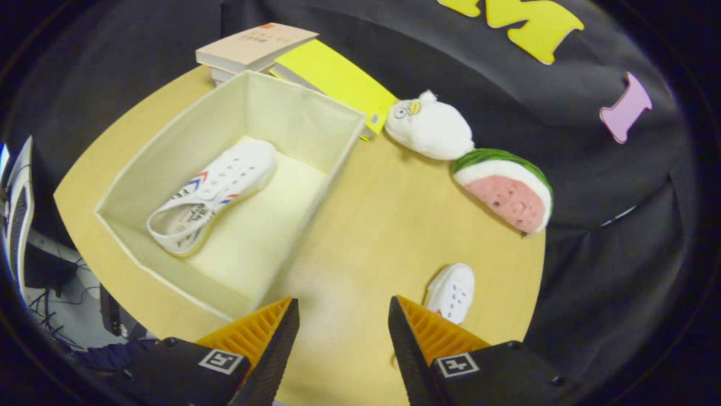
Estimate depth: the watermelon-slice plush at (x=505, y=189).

Around 43.8 cm.

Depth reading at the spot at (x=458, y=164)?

The camera is 47.4 cm from the spot at (x=458, y=164).

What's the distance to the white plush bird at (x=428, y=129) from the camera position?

About 42.5 cm from the camera.

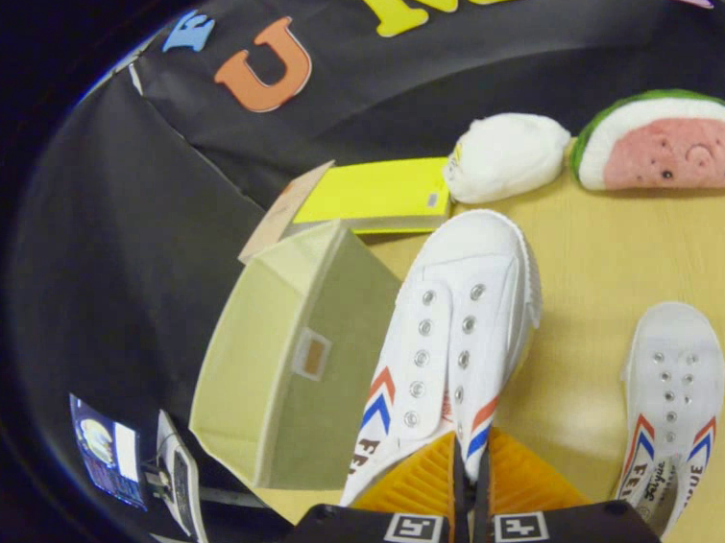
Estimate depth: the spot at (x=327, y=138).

Around 76.1 cm.

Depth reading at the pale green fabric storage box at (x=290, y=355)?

The camera is 24.3 cm from the pale green fabric storage box at (x=290, y=355).

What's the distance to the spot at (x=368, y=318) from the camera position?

About 33.0 cm from the camera.

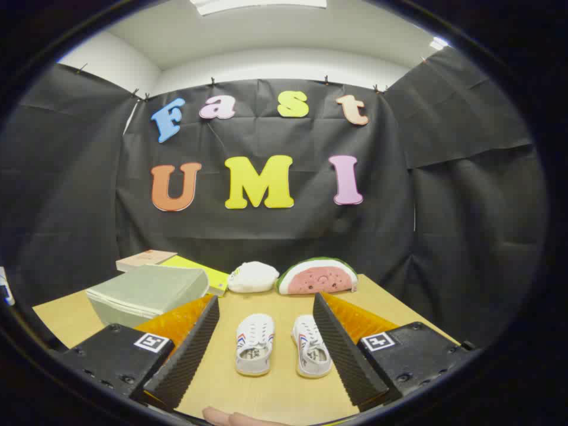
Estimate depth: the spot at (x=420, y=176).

Around 85.7 cm.

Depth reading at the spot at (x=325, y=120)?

The camera is 97.0 cm from the spot at (x=325, y=120).

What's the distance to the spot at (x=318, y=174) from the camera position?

About 97.4 cm from the camera.

